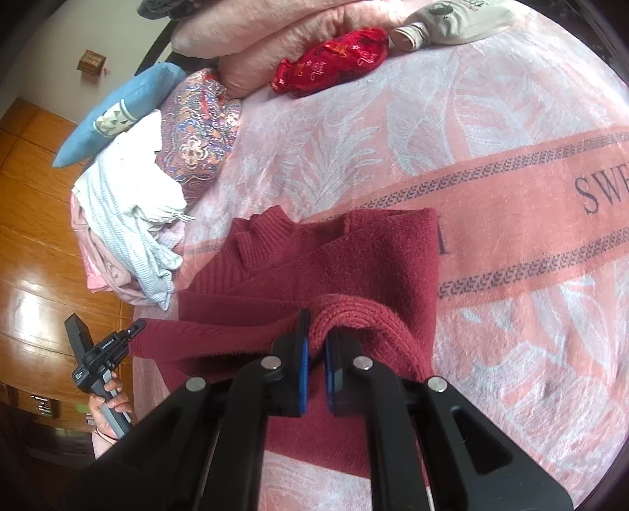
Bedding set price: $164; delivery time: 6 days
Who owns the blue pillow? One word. Unknown
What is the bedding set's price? The bedding set costs $164.
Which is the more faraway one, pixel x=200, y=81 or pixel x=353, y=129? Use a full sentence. Given pixel x=200, y=81 and pixel x=353, y=129, the farther one from the lens is pixel x=200, y=81.
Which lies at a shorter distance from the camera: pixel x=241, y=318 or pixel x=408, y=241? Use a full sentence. Checking pixel x=241, y=318 against pixel x=408, y=241, the one with less depth is pixel x=408, y=241.
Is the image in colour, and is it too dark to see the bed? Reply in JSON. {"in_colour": true, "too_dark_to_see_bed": false}
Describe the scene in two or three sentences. A black two-fingered gripper holds part of a maroon knit garment on a bed with a pink patterned cover. Pillows and crumpled fabrics lie along the bed's edges. At the left, a hand holds another black gripper device above a shiny wooden surface.
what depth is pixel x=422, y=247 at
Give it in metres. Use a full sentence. In camera coordinates, pixel x=422, y=247 has a depth of 0.195 m.
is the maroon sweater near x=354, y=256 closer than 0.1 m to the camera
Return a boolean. false
